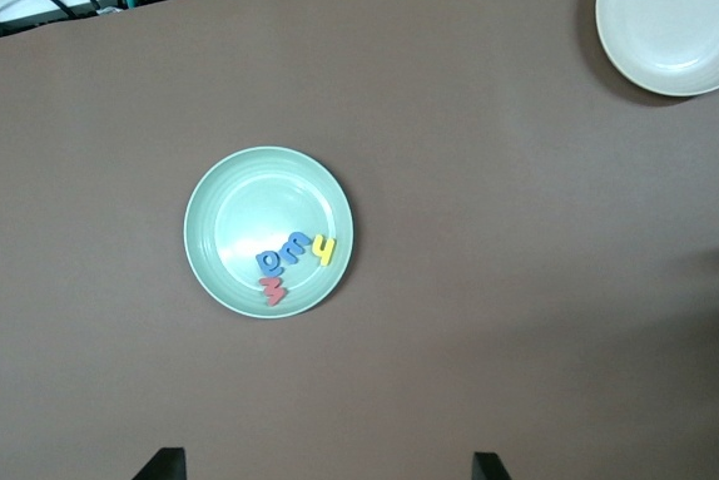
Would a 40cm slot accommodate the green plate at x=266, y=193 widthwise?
yes
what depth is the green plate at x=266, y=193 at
That's 0.582m.
